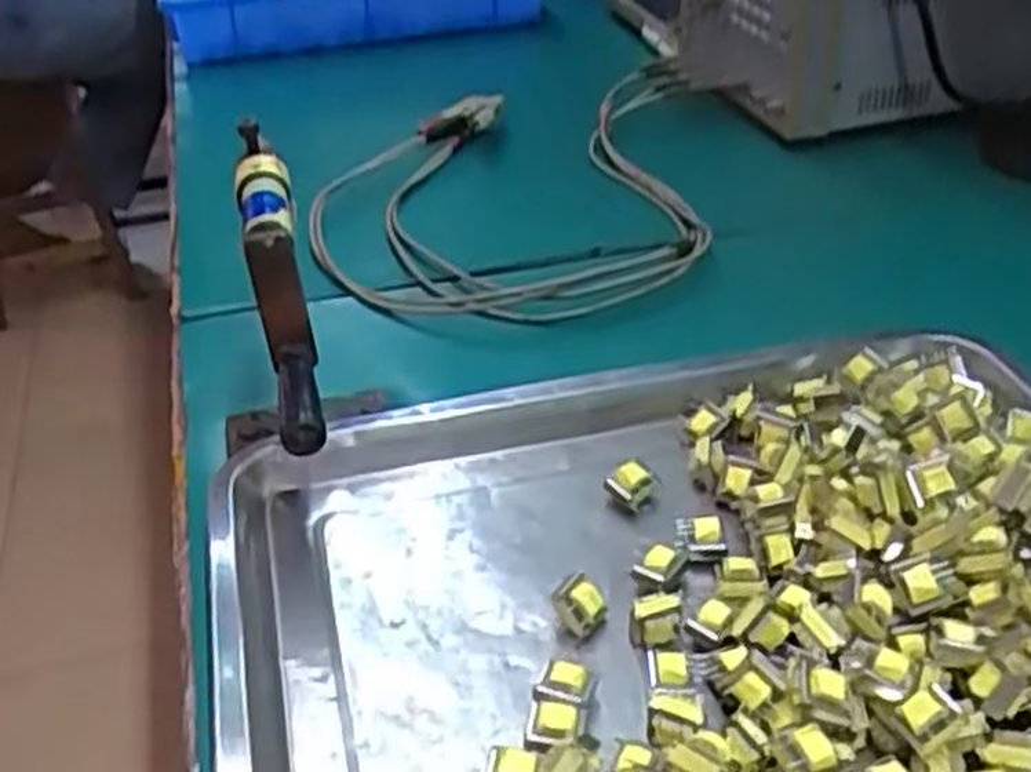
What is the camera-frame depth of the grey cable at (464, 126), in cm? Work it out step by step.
Edges: (314, 261), (677, 193)
True size across the view ≈ 25.0 cm
Apparent size = √((677 − 314)² + (261 − 193)²) = 369 px
Focal length ≈ 1100 px
Depth = focal length × true size ÷ apparent size = 1100 × 25.0 ÷ 369 = 74.5 cm
